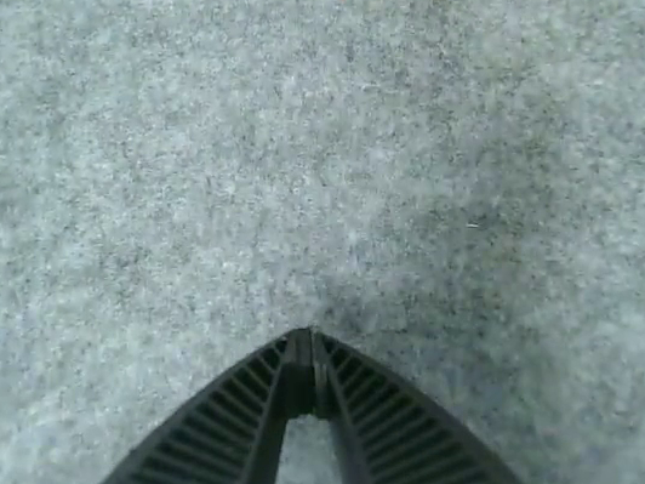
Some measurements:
What is the depth value of the point at (x=377, y=376)?
Answer: Its depth is about 11.0 centimetres.
Need the farther of the point at (x=507, y=369) and the point at (x=589, y=7) from the camera.
Answer: The farther one is the point at (x=589, y=7).
Tell me how far into the scene the point at (x=511, y=81) sits, measured from the camera.
Answer: It's 18.1 centimetres away.
Guess how far the point at (x=433, y=134) is from the lens.
Answer: I'd estimate 17.7 centimetres.
